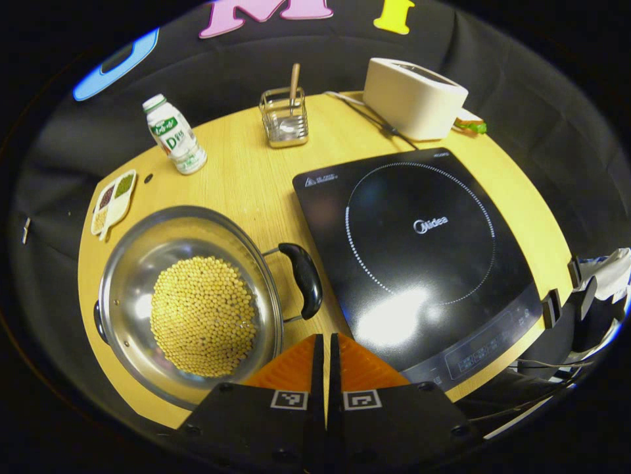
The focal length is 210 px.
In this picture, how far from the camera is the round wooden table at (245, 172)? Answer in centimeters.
34.0 cm
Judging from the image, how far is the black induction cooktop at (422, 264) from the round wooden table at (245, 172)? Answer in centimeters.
31.9 cm
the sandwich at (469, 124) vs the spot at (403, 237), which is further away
The sandwich at (469, 124)
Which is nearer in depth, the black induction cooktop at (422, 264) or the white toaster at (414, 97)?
The black induction cooktop
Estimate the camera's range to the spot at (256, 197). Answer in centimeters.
31.4 cm
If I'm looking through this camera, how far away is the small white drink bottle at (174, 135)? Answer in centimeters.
25.4 cm
